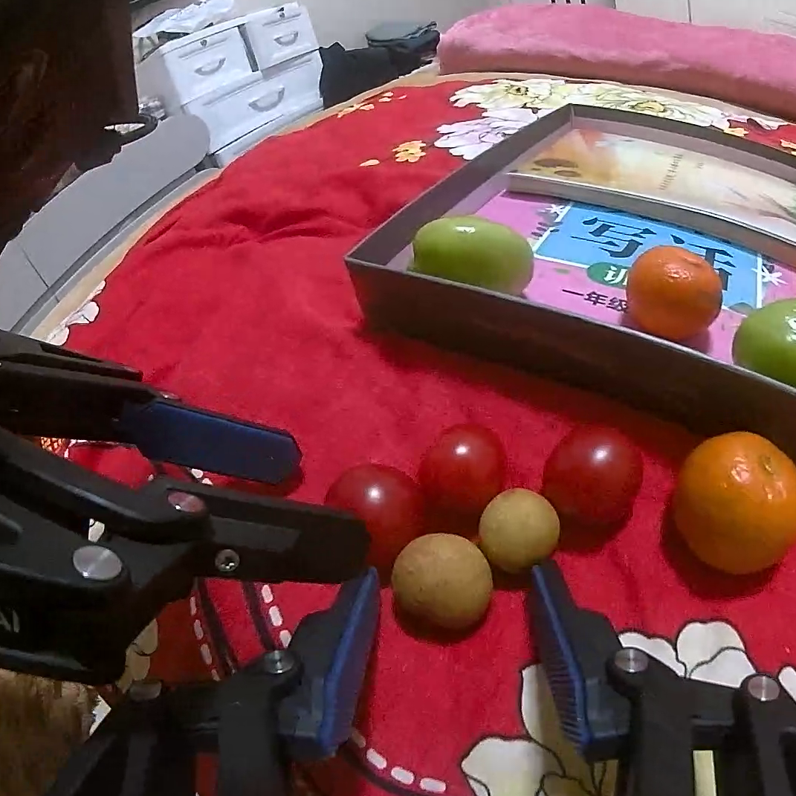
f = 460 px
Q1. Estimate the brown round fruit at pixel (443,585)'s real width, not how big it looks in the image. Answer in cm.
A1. 2.7

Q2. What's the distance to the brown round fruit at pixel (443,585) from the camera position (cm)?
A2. 11.2

